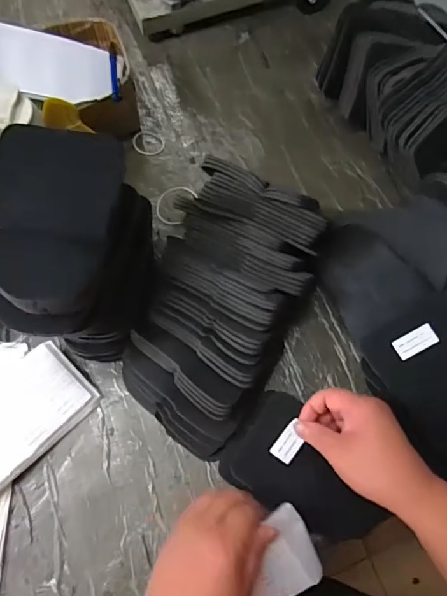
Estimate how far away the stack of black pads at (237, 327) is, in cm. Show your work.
Opposite edges: (281, 189), (174, 441)
Physical span ≈ 30.6 cm
Span in pixels = √((281 - 174)² + (441 - 189)²) = 274 px
Focal length ≈ 440 px
Distance = focal length · physical span / span in pixels = 440 · 30.6 / 274 = 49.1 cm
